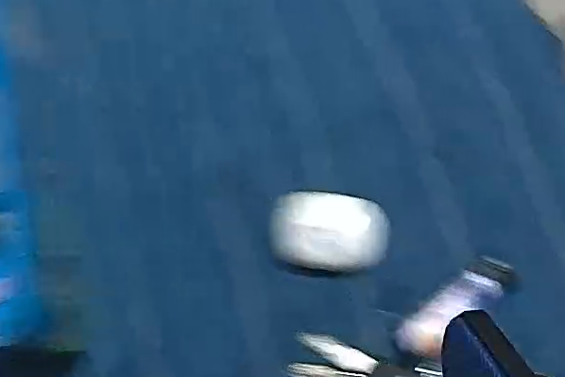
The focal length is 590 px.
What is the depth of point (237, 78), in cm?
40.2
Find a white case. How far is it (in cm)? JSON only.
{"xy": [332, 231], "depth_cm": 34.8}
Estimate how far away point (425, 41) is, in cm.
39.3
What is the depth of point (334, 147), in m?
0.379
